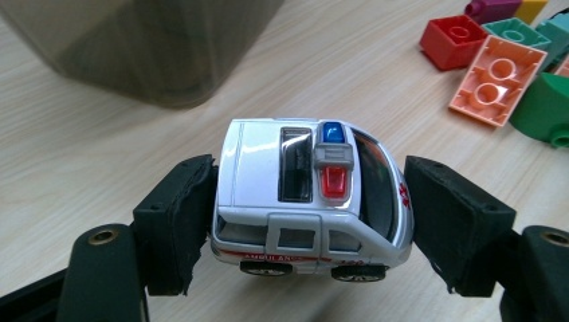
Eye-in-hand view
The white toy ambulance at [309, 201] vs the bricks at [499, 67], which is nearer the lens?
The white toy ambulance.
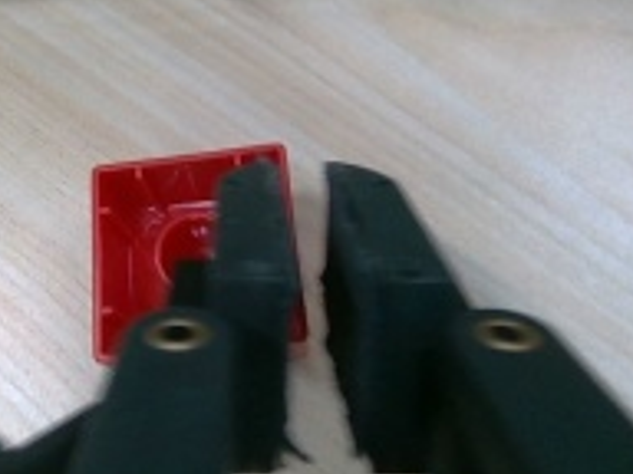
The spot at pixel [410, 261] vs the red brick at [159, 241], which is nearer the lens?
The spot at pixel [410, 261].
